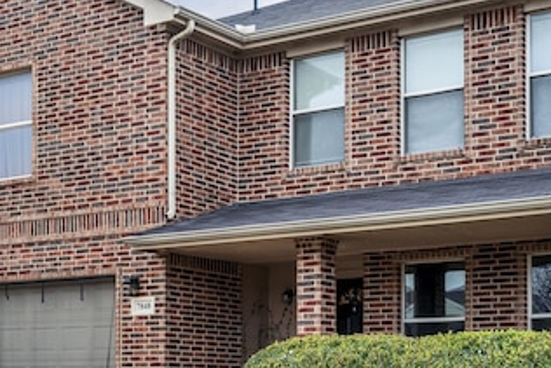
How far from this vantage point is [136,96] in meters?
14.5

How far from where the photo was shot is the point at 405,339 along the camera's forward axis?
36.0 feet

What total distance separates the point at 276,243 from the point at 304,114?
7.93 ft

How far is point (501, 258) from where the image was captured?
13054mm

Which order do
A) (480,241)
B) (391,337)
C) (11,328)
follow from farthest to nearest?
(11,328) > (480,241) > (391,337)

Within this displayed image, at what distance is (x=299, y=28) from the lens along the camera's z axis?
14.6 metres

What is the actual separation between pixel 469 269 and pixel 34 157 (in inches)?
245

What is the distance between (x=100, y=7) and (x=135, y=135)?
1.91m

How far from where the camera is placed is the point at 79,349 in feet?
48.3

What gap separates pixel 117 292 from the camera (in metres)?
14.3

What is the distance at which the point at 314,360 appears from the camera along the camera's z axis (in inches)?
444

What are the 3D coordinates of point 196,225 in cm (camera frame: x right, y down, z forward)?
(-98, 52, 1362)

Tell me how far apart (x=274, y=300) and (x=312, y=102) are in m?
2.90

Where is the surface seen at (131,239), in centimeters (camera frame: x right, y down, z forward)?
(-180, 70, 1385)

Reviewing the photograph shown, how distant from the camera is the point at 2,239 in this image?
1554 centimetres

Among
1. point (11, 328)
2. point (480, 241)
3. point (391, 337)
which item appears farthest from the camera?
point (11, 328)

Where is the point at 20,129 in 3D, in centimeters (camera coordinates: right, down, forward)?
(-362, -76, 1579)

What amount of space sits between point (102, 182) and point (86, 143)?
602 mm

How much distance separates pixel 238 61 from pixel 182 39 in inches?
51.8

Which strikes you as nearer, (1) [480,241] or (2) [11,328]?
(1) [480,241]

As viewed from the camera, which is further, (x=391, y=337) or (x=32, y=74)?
(x=32, y=74)

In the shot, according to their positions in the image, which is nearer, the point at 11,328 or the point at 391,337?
the point at 391,337

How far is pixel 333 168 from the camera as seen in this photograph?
569 inches
